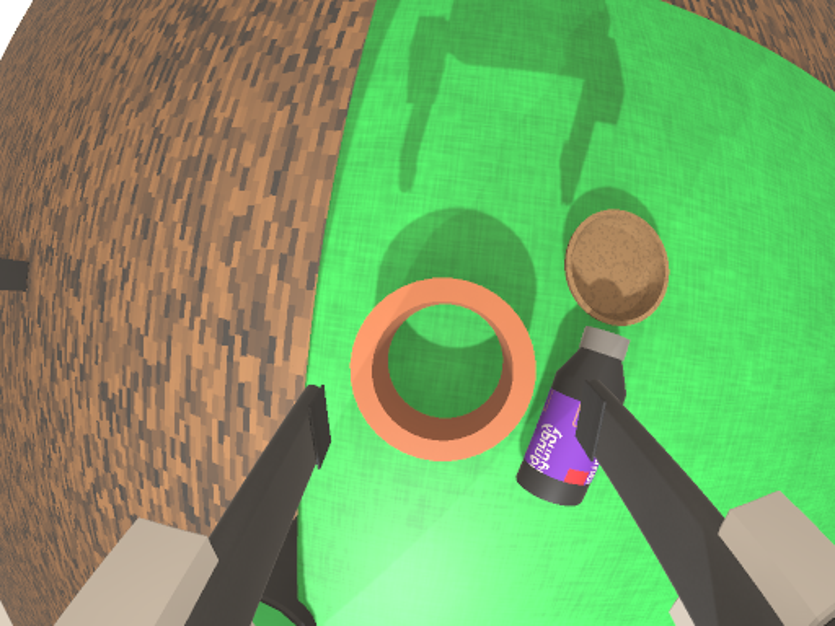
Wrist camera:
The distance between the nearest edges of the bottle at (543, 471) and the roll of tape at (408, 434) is 17 mm.
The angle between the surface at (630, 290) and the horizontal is 0 deg.
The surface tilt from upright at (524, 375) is 90 deg.
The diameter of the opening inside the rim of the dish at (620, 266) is 68 mm.
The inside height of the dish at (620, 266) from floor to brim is 15 mm.
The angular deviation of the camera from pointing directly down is 6 deg.
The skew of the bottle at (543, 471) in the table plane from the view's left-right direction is 72 deg.
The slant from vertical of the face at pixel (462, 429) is 1 deg.
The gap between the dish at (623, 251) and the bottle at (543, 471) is 6 mm.
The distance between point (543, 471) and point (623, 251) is 152 mm.
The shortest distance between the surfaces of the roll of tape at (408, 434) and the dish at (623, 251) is 41 mm.
